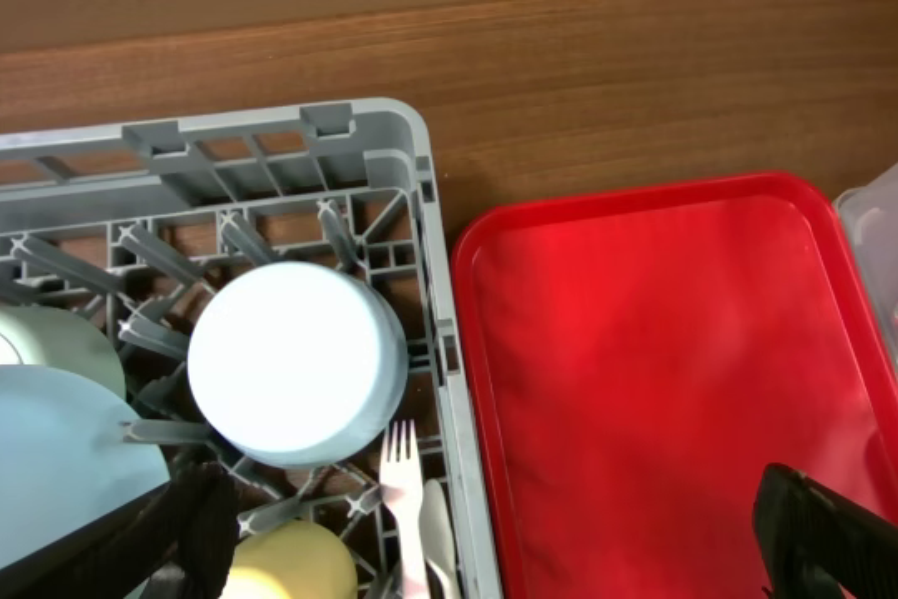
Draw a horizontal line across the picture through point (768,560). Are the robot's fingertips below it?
no
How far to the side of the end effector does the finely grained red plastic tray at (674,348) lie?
right: 5.0 inches
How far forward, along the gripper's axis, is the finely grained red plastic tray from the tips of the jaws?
~10.3 inches
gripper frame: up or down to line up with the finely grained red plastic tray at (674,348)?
down
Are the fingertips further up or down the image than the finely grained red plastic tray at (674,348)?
down
